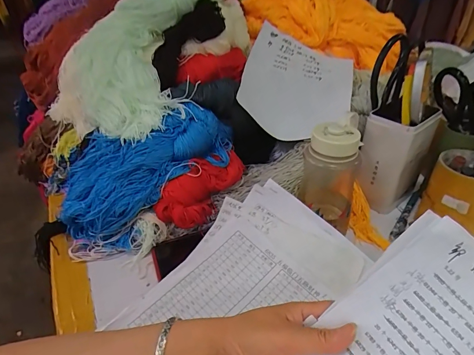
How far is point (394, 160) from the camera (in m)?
0.509
